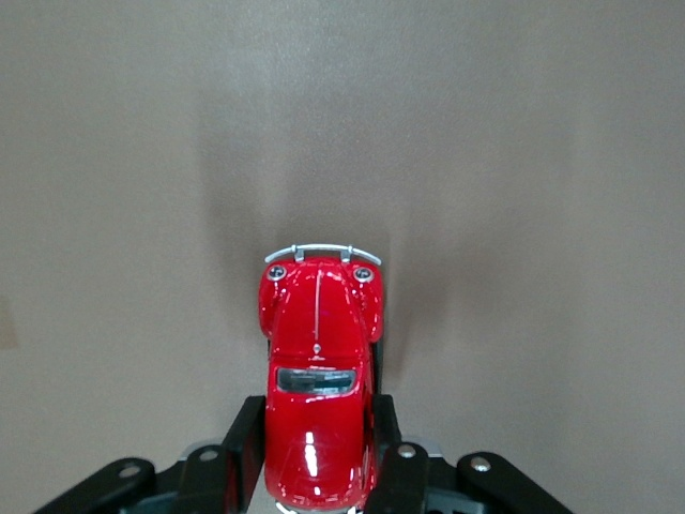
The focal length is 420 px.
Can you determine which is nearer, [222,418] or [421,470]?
[421,470]

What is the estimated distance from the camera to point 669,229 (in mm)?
157

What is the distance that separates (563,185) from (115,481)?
0.565 ft

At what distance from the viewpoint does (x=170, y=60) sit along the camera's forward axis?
6.05 inches

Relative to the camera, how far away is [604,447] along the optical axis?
0.570ft

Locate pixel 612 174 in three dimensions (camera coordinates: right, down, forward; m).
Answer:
(0.100, -0.033, 0.155)

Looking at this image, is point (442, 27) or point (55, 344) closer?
point (442, 27)

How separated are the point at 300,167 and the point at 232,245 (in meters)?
0.041

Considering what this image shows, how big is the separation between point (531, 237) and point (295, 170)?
0.094 meters

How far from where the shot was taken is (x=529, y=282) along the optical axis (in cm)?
16.3

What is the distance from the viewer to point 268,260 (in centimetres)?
16.4

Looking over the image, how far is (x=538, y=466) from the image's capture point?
6.94 inches

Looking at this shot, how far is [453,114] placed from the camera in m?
0.153

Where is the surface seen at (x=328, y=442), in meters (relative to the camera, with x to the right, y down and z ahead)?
(-0.006, 0.060, 0.137)

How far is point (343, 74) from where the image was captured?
15.2 cm

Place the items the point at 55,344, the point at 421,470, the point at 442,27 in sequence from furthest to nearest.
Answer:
the point at 55,344, the point at 442,27, the point at 421,470

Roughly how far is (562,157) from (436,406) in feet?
0.361

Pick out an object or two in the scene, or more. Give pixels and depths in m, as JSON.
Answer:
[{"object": "red beetle toy", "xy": [317, 403], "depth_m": 0.137}]
